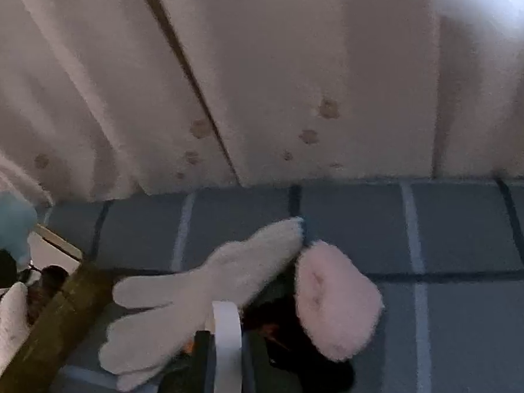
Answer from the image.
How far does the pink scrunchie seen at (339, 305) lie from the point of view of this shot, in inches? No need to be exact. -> 8 inches
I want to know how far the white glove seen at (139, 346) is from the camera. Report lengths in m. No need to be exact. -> 0.26 metres
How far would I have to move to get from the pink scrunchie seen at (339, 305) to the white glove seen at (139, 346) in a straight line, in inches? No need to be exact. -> 6 inches
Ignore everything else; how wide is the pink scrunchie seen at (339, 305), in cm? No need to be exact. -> 5 centimetres
